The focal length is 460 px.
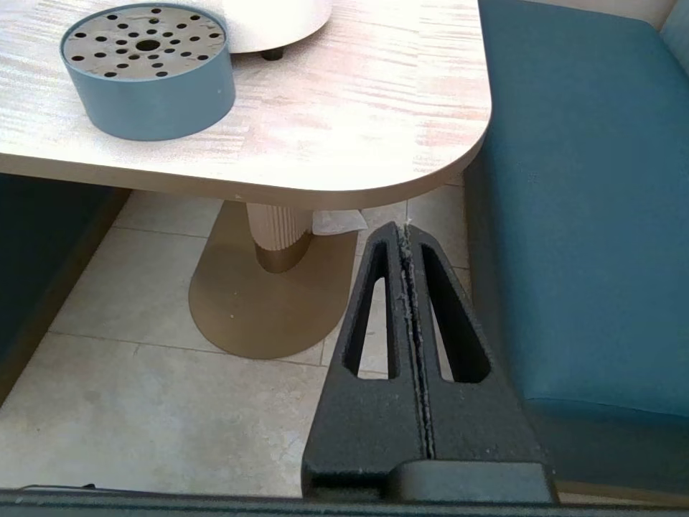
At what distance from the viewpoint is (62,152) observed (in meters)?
0.349

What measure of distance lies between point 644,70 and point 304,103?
1.057 m

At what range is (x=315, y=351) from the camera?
107.6 cm

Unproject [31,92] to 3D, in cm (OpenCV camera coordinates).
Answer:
(-26.1, -13.8, 39.4)

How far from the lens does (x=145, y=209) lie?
1.326 metres

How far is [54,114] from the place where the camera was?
377 millimetres

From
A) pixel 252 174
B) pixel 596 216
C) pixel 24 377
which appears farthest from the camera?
pixel 24 377

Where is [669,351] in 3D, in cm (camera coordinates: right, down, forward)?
(43.8, 12.5, 61.2)

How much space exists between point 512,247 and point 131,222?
1.018m

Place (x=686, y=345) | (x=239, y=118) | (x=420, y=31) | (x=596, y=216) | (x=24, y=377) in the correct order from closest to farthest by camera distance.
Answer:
(x=239, y=118), (x=420, y=31), (x=686, y=345), (x=596, y=216), (x=24, y=377)

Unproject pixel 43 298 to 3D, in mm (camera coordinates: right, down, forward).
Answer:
(-656, 87, 1027)

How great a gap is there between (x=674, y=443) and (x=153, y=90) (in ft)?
2.472

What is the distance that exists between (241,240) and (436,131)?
95.0 cm

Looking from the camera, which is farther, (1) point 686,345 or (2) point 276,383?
(2) point 276,383

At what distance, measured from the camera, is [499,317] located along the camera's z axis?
729mm

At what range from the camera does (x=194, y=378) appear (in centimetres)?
102.6

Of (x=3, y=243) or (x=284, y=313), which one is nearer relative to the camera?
(x=3, y=243)

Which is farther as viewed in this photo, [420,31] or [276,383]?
[276,383]

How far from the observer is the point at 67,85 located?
0.404 meters

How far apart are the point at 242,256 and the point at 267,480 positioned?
1.839 ft

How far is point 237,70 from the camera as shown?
1.413 ft

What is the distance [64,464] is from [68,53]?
2.814ft

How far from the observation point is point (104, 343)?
1.066 m
